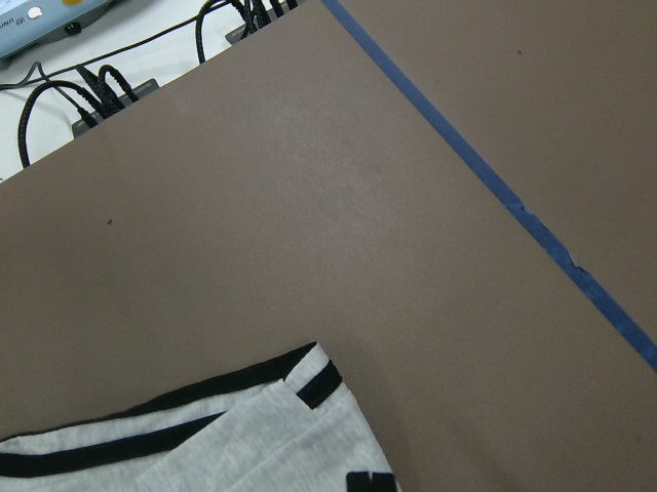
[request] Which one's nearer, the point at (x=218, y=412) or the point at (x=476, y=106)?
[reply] The point at (x=218, y=412) sits closer.
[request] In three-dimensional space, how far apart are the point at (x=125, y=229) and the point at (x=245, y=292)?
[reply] Looks like 0.097 meters.
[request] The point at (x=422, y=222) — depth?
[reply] It's about 0.287 meters away.
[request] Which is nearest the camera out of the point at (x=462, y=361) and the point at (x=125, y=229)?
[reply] Should be the point at (x=462, y=361).
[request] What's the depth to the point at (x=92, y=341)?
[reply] Estimated at 0.285 meters.
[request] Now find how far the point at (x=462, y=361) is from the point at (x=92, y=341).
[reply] I get 0.215 meters.
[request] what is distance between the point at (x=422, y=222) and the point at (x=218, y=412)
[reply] I get 0.159 meters.
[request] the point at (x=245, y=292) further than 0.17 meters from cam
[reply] Yes
